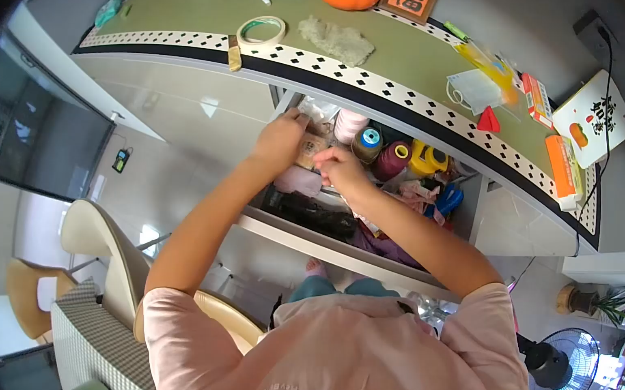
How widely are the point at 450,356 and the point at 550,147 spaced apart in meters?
0.479

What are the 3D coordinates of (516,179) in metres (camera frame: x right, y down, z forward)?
(0.376, -0.037, 0.349)

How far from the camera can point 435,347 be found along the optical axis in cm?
22.7

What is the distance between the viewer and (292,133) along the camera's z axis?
345mm

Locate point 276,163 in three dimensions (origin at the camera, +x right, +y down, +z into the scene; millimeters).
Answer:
(-48, -43, 331)

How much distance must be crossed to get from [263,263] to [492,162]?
1.322m

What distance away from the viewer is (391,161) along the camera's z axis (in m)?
0.406

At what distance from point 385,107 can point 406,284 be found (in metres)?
0.277

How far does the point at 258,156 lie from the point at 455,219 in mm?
390

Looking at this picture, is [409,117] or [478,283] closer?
[478,283]

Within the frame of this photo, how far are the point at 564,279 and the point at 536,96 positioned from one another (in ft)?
6.469

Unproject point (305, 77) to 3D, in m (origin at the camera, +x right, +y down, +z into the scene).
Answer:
(-0.015, -0.196, 0.381)

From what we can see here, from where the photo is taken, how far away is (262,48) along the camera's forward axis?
39.3 centimetres

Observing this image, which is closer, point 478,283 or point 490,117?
point 478,283

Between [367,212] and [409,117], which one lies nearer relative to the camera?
[367,212]

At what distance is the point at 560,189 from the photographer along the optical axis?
0.329 metres

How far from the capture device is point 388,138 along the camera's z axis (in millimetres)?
411

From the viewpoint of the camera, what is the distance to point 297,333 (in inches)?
11.99

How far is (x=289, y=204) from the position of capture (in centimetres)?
45.8

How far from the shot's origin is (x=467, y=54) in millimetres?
390

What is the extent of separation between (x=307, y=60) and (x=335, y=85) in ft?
0.237
